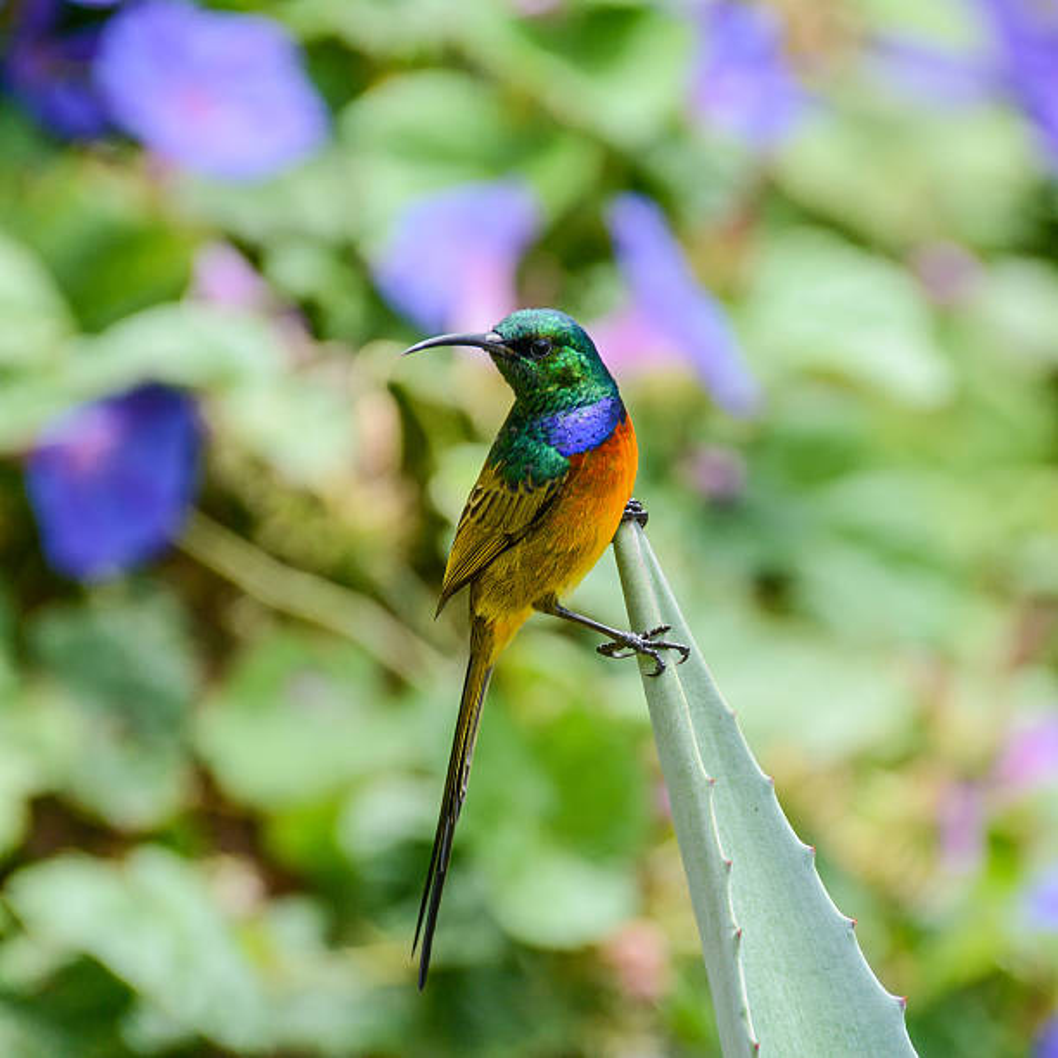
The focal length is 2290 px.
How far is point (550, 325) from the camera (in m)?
0.443
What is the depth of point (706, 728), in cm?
47.1
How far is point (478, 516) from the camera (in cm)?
46.8
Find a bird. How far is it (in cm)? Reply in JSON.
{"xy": [535, 526], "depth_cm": 46.2}
